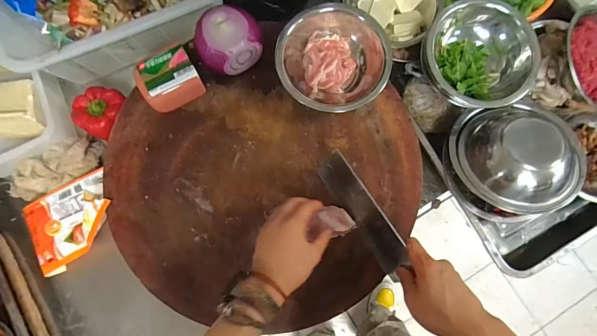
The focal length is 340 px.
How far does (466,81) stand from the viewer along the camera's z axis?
1.726ft

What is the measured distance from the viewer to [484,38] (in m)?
0.53

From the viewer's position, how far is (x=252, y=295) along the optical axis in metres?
0.38

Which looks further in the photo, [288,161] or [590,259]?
[590,259]

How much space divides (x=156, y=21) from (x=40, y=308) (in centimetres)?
51.7

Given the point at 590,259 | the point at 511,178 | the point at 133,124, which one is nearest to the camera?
the point at 511,178

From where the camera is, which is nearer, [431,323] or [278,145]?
[431,323]

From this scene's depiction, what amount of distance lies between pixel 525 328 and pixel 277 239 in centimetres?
132.6

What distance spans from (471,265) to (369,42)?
111.9 cm

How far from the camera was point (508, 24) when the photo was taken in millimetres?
503

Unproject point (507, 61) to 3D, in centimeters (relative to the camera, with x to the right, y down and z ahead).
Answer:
(32.8, -16.7, 52.5)

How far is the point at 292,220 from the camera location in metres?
0.43

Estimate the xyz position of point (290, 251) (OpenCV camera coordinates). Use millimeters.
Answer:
(-10, 104, 413)

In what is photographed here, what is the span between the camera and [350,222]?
49.1 cm

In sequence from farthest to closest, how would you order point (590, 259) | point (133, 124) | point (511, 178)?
1. point (590, 259)
2. point (133, 124)
3. point (511, 178)

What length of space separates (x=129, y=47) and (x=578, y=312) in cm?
174.4

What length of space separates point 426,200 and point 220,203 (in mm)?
358

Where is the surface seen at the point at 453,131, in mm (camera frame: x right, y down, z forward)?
(250, -58, 536)

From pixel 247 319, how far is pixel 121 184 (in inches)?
12.07

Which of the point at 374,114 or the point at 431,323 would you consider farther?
the point at 374,114

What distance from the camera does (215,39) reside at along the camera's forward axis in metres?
0.50

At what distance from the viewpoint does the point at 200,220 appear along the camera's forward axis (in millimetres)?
511

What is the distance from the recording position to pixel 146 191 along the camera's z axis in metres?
0.53
